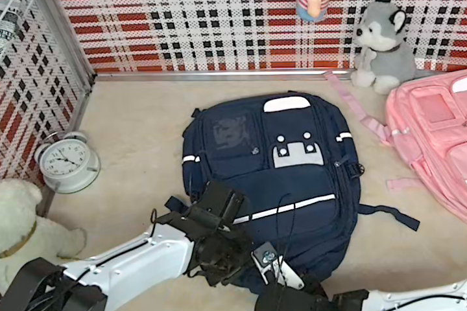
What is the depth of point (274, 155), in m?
1.028
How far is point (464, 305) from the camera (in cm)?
48.9
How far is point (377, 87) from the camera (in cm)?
118.1
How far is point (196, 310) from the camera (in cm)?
86.6
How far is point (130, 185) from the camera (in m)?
1.021
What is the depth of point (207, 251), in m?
0.648
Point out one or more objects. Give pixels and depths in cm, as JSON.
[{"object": "grey white husky plush", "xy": [384, 57], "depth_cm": 112.8}, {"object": "striped can on shelf", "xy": [0, 10], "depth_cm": 76.1}]
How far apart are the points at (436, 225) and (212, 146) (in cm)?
49.6
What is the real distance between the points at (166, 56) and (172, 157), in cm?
31.9
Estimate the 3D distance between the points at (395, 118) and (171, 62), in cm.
61.1
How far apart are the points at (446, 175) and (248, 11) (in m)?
0.595
